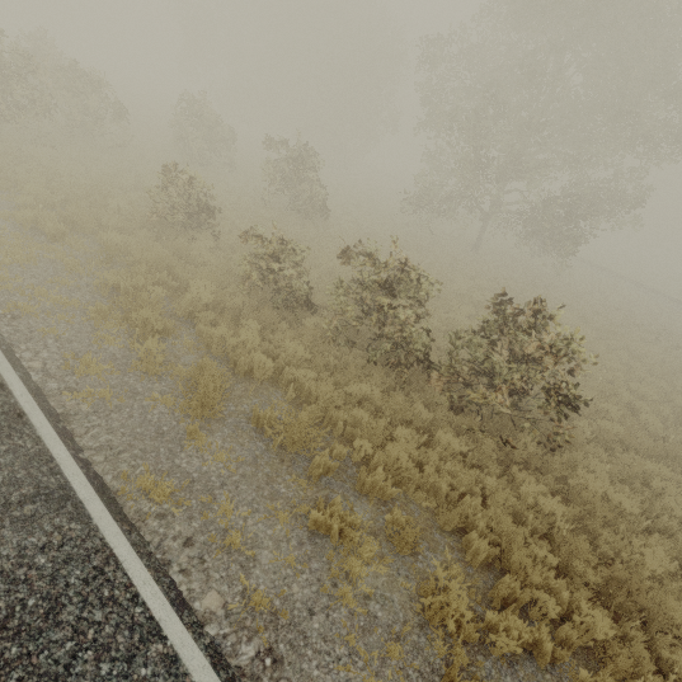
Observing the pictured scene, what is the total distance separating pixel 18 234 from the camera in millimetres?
9806

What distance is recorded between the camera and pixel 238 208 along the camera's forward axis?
17572 millimetres

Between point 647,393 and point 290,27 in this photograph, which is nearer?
point 647,393

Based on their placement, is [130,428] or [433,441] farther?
[433,441]

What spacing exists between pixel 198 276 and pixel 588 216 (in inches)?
754

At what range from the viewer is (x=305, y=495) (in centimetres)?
578

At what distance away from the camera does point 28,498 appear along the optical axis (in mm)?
4390

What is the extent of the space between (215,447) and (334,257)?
1093 centimetres

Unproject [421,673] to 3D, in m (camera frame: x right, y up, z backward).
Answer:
(0.86, -3.56, -4.20)

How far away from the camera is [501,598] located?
5.12 metres

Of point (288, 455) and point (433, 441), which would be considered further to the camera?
point (433, 441)

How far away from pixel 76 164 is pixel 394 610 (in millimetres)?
17399

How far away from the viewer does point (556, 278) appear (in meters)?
27.6

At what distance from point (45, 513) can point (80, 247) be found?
8.06 metres

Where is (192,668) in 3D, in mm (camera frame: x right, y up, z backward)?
(-1329, -2939, -3545)

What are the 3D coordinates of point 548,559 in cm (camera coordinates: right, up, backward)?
(309, -326, -592)

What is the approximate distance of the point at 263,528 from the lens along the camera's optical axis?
202 inches

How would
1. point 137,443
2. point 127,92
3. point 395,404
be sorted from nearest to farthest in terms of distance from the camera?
point 137,443, point 395,404, point 127,92

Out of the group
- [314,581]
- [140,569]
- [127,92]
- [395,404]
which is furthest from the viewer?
[127,92]

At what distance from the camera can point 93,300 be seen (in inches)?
333

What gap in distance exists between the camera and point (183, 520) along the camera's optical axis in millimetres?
4907

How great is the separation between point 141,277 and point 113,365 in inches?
107

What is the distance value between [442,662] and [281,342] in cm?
614
